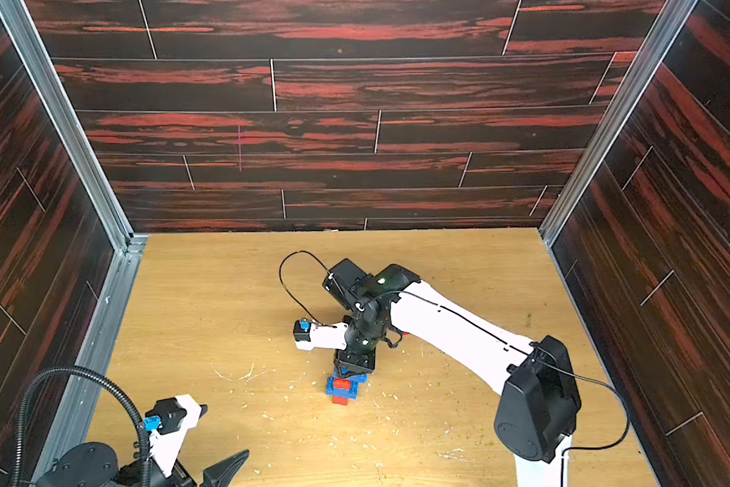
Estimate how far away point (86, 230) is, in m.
1.095
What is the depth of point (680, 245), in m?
0.800
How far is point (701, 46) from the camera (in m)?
0.760
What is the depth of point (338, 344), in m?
0.770
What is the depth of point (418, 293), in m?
0.605
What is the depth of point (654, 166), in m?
0.864
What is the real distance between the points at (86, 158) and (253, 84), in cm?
43.7
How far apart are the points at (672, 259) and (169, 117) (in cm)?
103.3
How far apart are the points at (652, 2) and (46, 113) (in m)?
1.197
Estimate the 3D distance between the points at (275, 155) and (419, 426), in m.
0.680
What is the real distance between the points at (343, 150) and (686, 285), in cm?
71.1
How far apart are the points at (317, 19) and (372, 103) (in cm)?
20.2
